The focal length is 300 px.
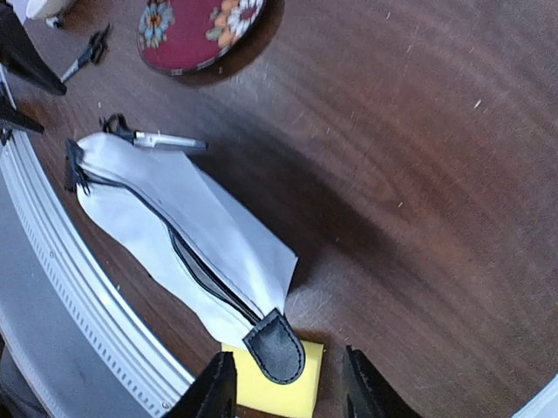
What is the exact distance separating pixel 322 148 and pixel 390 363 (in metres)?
0.194

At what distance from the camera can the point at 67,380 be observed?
0.377 m

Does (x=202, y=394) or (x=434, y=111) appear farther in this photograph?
(x=434, y=111)

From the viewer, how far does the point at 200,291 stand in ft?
0.536

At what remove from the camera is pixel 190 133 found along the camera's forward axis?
0.269 metres

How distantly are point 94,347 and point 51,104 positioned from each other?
1.253 feet

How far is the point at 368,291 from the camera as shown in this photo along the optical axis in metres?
0.226

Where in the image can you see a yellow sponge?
(279, 387)

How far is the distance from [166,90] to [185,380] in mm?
322

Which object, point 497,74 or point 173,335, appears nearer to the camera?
point 497,74

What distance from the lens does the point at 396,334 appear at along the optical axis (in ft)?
0.723

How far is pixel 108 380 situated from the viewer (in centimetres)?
33.3

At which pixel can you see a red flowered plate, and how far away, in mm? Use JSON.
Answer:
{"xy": [196, 30], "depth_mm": 257}

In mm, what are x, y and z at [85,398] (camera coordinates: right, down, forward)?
(-351, 339, 364)

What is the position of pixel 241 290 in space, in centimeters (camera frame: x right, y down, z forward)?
(-2.3, 4.5, 15.4)

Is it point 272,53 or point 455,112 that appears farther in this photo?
point 272,53

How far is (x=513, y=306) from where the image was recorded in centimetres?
18.8

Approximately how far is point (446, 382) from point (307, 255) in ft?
0.583

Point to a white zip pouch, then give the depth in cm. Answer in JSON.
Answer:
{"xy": [174, 209], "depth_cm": 16.2}

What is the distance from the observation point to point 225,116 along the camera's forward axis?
0.257 metres
